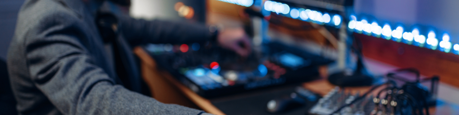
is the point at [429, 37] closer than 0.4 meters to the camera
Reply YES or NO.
NO
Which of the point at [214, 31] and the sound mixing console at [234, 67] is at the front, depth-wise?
sound mixing console at [234, 67]
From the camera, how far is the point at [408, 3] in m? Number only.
1.20
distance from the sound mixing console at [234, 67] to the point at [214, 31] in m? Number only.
0.49
